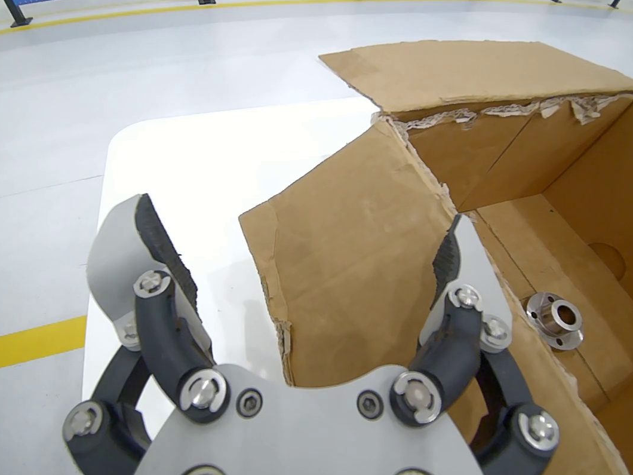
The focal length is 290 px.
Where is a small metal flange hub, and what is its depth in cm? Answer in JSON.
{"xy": [556, 316], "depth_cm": 25.0}
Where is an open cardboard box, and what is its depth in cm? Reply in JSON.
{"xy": [534, 165], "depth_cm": 29.9}
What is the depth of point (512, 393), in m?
0.070
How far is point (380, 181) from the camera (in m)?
0.145
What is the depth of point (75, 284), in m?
0.890
